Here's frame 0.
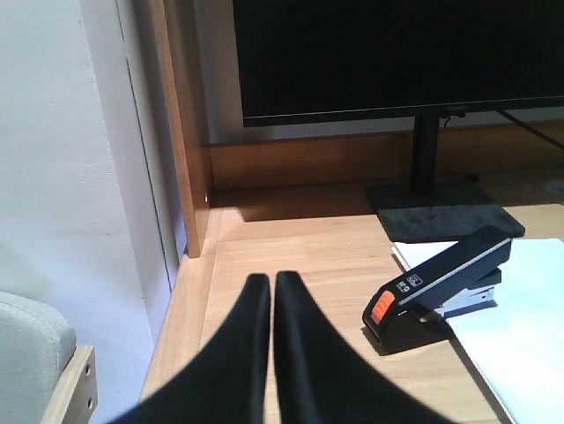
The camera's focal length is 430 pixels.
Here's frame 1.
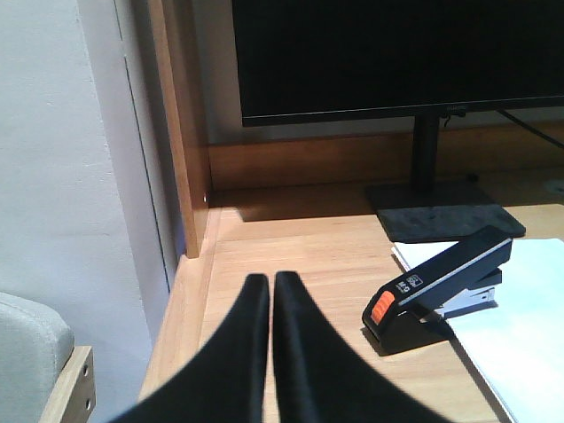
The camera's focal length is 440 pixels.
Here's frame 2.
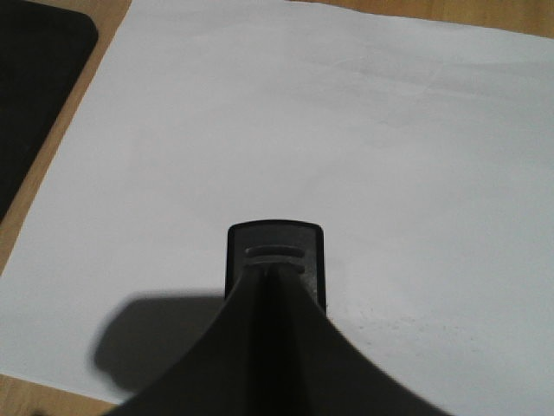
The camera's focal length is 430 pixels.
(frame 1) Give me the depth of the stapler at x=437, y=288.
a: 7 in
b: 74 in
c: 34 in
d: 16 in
d
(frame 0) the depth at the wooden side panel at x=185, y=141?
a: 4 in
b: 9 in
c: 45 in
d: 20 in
d
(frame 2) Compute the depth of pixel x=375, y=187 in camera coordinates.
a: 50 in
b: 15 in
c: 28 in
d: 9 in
d
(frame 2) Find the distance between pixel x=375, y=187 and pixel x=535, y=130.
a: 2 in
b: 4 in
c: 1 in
b
